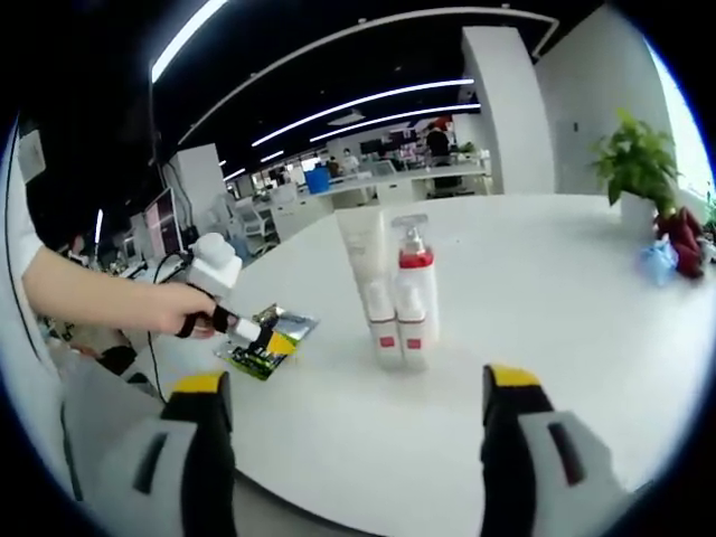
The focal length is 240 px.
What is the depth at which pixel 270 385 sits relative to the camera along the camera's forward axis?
27.8 centimetres

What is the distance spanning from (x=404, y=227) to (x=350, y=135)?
5.669 meters

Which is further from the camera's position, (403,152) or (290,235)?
(403,152)

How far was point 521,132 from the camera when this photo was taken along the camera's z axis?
171.1 cm

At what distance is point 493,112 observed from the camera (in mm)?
1738

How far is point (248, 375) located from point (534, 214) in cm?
89.6

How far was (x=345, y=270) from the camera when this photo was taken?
56.8cm

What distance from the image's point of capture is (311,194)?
3000mm

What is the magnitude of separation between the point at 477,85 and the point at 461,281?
290.0 cm

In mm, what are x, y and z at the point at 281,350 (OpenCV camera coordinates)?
(-103, 116, 299)

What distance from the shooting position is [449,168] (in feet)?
8.667

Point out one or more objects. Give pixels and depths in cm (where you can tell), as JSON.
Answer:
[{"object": "red-collared pump bottle", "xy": [414, 297], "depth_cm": 21.4}, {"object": "tube", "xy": [364, 263], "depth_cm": 25.7}, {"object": "potted plant", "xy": [638, 157]}, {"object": "sachets", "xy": [264, 363], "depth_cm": 31.7}]

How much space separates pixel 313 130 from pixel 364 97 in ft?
5.429

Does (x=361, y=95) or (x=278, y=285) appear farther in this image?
(x=361, y=95)

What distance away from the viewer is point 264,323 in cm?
42.0

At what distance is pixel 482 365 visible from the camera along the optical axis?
227mm

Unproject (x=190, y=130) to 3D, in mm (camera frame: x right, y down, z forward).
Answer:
(-2913, -2424, 2841)

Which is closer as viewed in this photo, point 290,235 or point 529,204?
point 529,204
